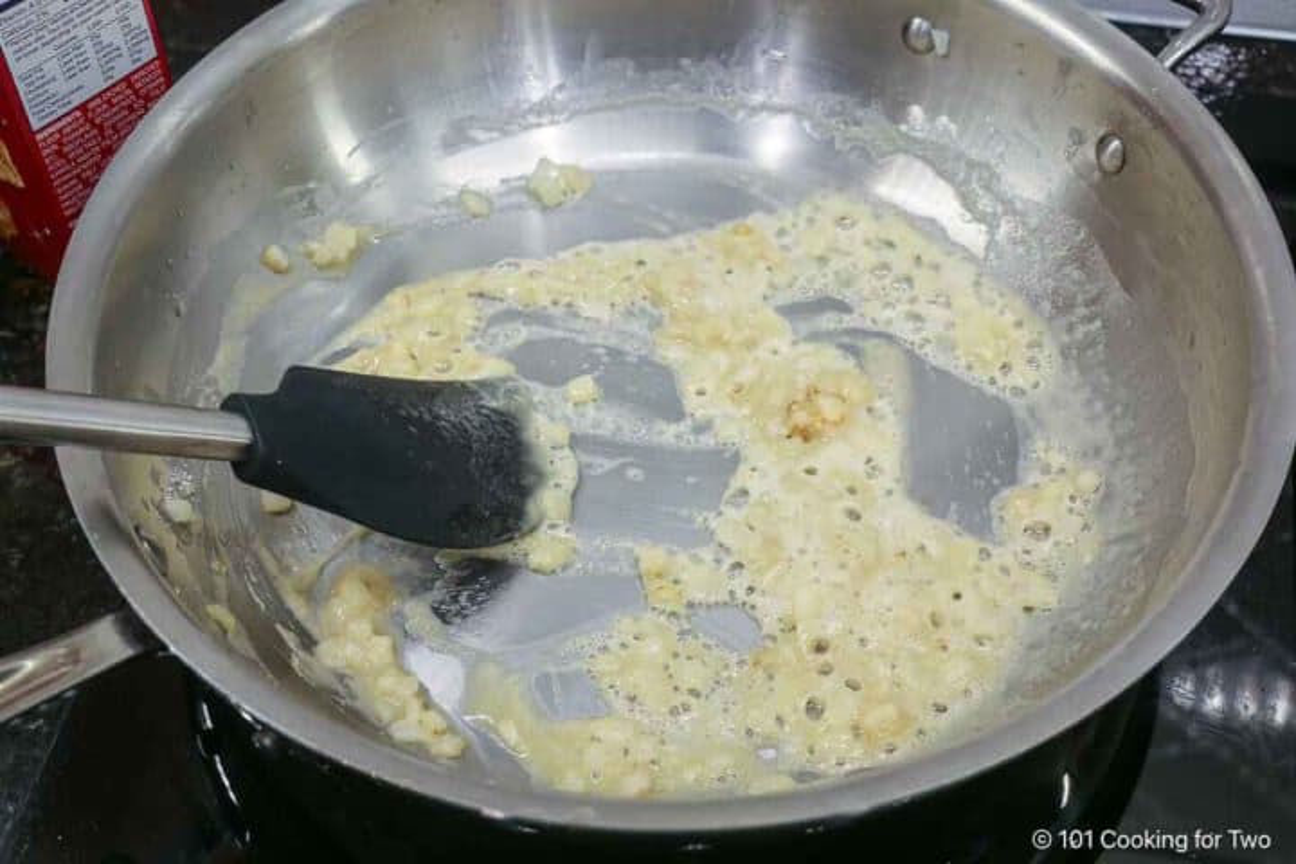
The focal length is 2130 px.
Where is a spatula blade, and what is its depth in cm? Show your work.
Position in the image: (398, 454)
Opposite edges: (222, 407), (542, 479)
Span in pixels = √((542 - 222)² + (479 - 407)²) = 328 px
Physical span ≈ 9.0 cm
Distance from the camera = focal length · physical span / span in pixels = 2130 · 9.0 / 328 = 58.4 cm
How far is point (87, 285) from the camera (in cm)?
57.1
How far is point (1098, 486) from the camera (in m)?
0.626
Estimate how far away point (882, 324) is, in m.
0.673
